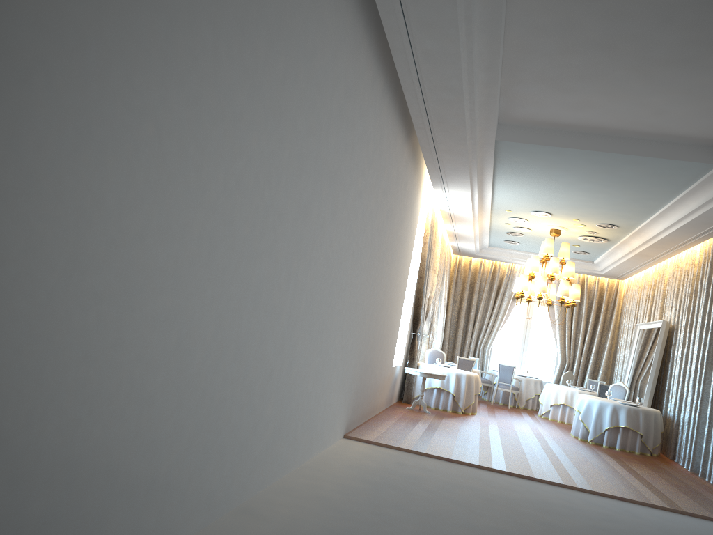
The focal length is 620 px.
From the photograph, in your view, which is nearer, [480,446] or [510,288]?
[480,446]

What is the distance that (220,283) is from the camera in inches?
141

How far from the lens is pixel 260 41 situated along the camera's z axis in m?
3.58

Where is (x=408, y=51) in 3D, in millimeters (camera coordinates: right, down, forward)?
(498, -2074, 5925)

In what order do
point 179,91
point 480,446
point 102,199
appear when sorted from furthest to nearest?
point 480,446, point 179,91, point 102,199

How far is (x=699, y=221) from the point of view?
33.1 ft

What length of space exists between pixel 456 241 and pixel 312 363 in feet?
36.6

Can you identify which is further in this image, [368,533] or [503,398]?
[503,398]

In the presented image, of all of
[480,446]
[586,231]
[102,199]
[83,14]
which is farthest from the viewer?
[586,231]

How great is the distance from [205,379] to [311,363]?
226 cm

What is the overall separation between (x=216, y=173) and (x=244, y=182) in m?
0.37

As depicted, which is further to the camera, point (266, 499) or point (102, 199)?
point (266, 499)

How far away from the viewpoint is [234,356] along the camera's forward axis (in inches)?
156

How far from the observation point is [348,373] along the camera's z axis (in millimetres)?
7522

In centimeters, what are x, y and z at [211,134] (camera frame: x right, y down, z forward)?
(-75, -69, 319)

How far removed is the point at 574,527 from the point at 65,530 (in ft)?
15.0

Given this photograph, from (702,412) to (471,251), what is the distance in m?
8.28

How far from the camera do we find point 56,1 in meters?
2.02

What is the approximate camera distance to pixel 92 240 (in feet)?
7.86

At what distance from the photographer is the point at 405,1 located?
504 cm

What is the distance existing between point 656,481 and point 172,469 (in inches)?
302

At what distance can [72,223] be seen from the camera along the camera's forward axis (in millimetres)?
2269

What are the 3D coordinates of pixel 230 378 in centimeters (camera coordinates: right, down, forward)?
(-80, 71, 395)
